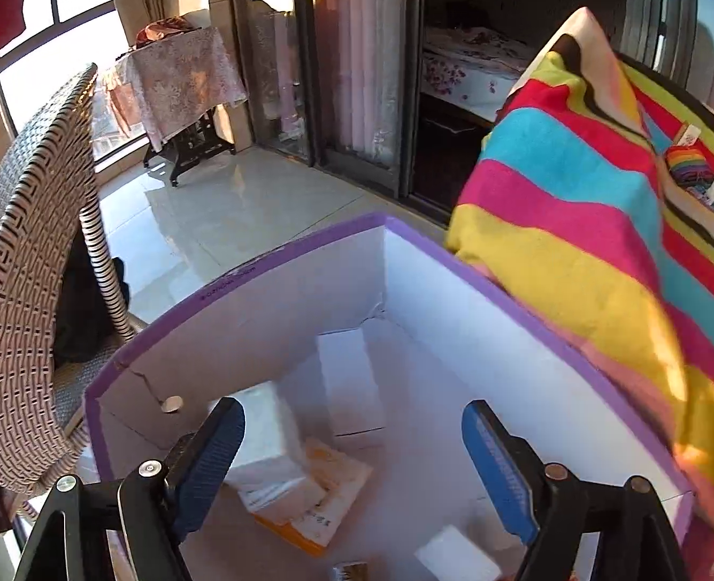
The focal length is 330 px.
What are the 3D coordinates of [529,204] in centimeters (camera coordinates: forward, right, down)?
(17.0, 10.0, -5.1)

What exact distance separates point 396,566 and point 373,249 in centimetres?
23.1

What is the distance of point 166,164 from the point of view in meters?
1.549

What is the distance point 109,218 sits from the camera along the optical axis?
131.1 centimetres

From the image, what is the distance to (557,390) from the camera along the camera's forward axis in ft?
0.568

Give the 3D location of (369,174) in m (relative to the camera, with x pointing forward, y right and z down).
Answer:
(1.241, 0.049, -0.454)

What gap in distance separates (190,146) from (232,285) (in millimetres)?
1498

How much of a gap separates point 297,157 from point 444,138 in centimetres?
74.2

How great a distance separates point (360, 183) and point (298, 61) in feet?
1.862

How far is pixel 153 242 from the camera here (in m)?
1.131

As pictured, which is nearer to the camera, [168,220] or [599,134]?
[599,134]

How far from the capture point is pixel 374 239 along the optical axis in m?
0.243

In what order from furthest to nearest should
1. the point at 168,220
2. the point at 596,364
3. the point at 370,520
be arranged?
the point at 168,220
the point at 370,520
the point at 596,364

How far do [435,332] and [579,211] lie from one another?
0.148 m

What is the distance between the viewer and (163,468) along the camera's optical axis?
2.45 inches

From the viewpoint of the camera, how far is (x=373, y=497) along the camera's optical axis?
200 mm

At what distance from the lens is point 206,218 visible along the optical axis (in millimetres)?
1192

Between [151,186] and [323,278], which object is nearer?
[323,278]

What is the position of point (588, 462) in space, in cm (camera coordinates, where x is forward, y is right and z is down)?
(16.5, 16.4, 11.7)

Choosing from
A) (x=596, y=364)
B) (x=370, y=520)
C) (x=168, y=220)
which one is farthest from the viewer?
(x=168, y=220)

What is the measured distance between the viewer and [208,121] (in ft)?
4.347

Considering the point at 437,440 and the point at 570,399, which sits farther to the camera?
the point at 437,440

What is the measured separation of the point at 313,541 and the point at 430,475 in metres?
0.094
